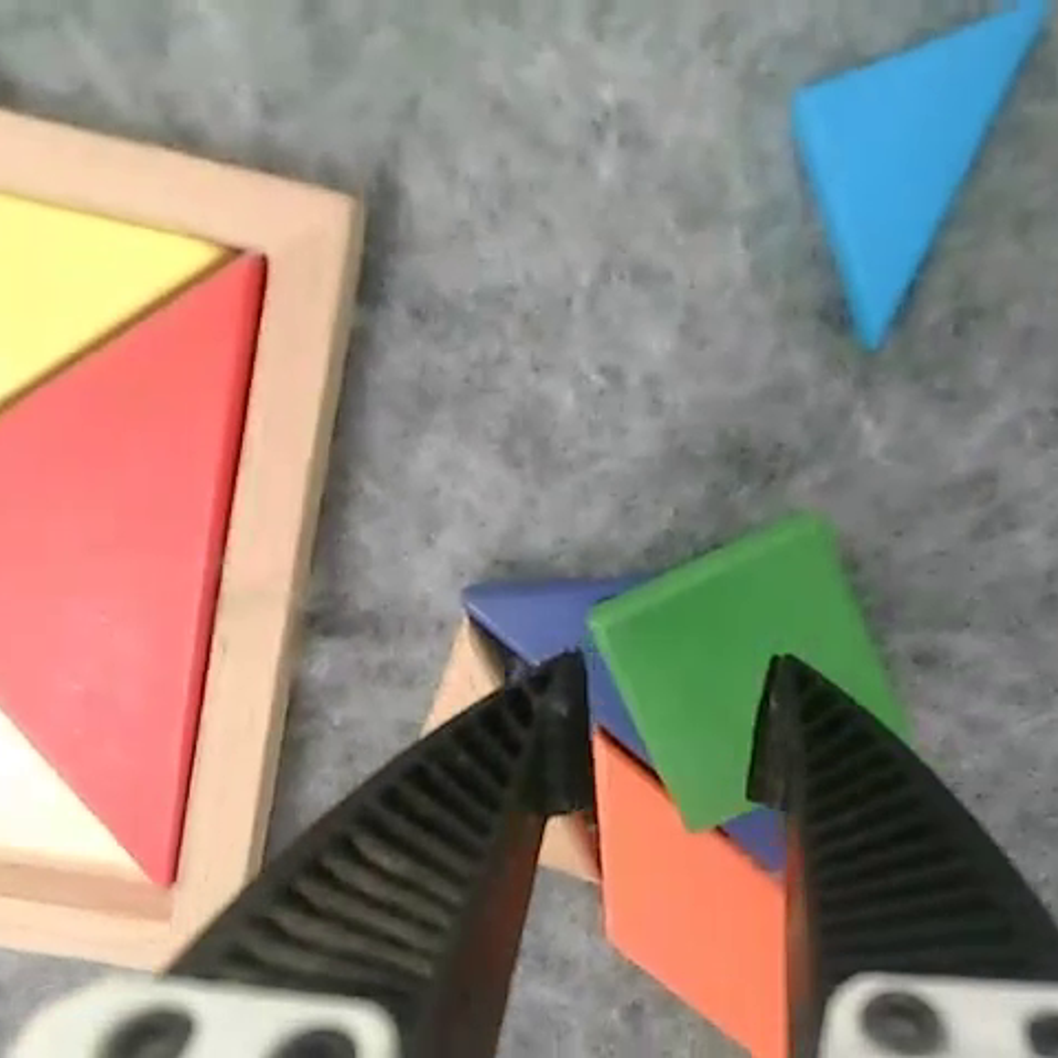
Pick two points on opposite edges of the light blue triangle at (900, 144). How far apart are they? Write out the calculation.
True size ≈ 2.5 cm
Edge pixels: (796, 91), (963, 176)
Size in pixels = √((963 - 796)² + (176 - 91)²) = 187 px
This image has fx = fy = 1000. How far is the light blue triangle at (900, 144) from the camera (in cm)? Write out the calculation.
Depth = focal length · true size / size in pixels = 1000 · 2.5 / 187 = 13.4 cm
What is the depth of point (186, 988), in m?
0.074
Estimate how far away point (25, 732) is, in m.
0.145
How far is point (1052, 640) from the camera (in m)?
0.157
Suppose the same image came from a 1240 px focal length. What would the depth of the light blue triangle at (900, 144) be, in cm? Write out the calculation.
Depth = focal length · true size / size in pixels = 1240 · 2.5 / 187 = 16.6 cm
